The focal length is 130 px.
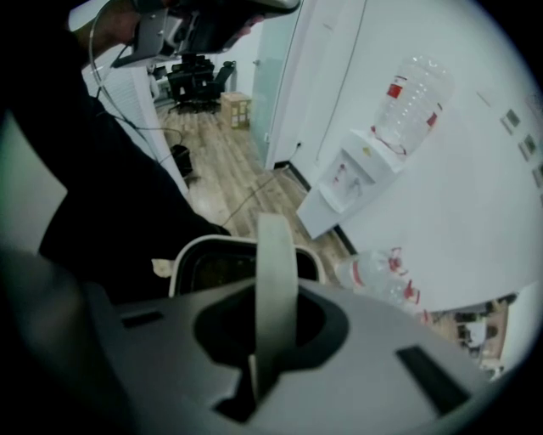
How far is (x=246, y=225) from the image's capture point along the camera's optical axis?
3.385 feet

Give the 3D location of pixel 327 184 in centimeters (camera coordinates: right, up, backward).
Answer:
(33.8, 18.6, -73.5)

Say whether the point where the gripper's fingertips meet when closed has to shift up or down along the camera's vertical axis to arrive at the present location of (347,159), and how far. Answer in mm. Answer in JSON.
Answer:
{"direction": "up", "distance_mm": 335}

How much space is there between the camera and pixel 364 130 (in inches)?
24.33

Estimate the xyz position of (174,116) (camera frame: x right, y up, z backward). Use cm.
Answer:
(-195.4, 195.8, -179.1)

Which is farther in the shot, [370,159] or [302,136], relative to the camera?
[302,136]

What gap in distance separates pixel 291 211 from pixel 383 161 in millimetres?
838

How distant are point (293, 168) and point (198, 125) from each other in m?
1.771

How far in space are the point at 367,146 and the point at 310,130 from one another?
712 millimetres

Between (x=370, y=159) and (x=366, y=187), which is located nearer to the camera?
(x=370, y=159)

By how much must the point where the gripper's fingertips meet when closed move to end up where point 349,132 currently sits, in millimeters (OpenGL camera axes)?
(369, 442, -377)

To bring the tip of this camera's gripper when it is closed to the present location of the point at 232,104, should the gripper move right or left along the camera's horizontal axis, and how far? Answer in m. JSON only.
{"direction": "left", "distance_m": 0.552}

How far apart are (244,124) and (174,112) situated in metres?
1.836

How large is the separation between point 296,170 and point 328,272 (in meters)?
1.071

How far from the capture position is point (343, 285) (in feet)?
2.912

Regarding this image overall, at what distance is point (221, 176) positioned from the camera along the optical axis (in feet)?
4.037

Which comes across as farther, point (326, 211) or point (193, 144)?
point (193, 144)

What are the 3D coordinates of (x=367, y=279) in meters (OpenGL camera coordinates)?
(0.612, -0.411, -0.661)

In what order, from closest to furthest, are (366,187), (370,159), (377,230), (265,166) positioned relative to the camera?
(370,159), (366,187), (377,230), (265,166)

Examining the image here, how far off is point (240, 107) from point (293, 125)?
111.6 centimetres

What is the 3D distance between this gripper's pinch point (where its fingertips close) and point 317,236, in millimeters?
974

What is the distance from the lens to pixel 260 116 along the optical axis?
1185mm

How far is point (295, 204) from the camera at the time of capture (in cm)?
122.6

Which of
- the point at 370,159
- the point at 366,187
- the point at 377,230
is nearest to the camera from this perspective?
the point at 370,159

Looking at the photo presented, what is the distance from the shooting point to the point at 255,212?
110.2cm

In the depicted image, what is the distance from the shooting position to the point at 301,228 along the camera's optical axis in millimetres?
1111

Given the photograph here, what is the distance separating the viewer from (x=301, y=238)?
3.497 ft
